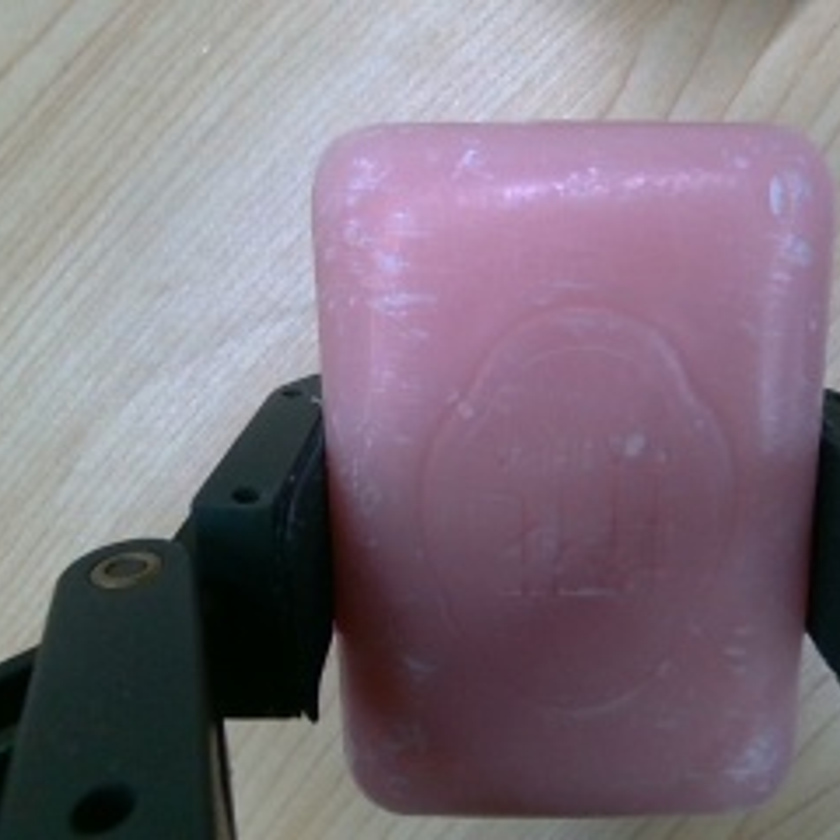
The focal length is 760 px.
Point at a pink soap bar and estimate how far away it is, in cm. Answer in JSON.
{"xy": [575, 271], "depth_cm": 6.4}
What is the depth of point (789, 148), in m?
0.065
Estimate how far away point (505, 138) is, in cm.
6.5
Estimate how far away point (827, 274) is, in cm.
6.8
